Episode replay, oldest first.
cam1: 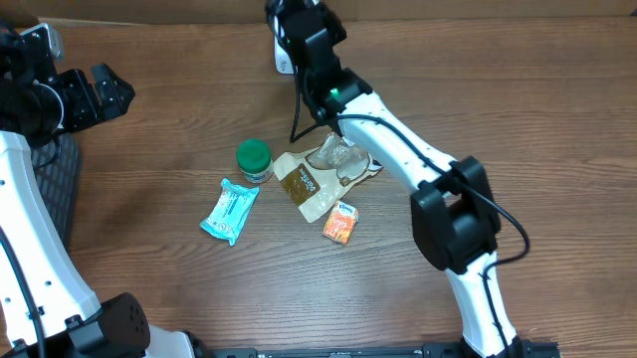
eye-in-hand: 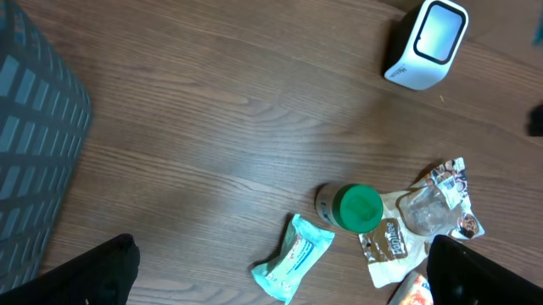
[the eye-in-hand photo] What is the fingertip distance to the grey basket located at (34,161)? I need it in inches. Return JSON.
{"answer_in": 10.7}

